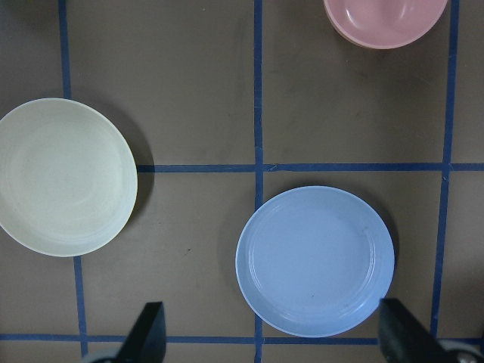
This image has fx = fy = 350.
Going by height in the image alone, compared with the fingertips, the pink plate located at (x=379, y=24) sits higher.
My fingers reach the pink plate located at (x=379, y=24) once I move 150 millimeters to the right, 222 millimeters up and 280 millimeters forward.
